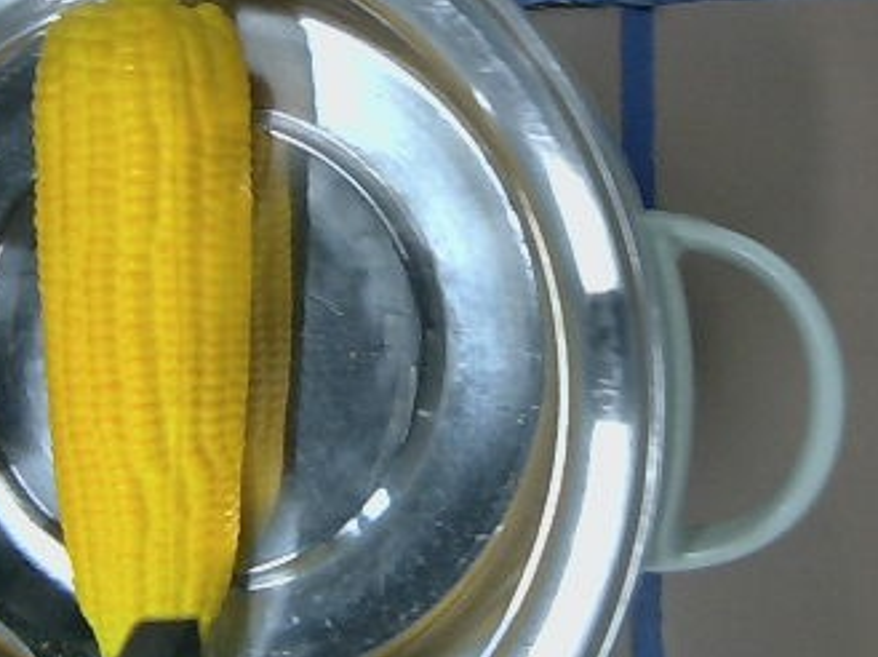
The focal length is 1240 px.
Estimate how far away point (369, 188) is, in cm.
33.6
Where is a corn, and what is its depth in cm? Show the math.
Pixel: (145, 257)
Endpoints: (45, 318), (250, 313)
Apparent size = sqrt((250 - 45)**2 + (318 - 313)**2) = 205 px
Actual size ~ 4.8 cm
Depth = focal length * actual size / apparent size = 1240 * 4.8 / 205 = 29.0 cm
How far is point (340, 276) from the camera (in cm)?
33.8
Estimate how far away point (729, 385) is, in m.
0.369
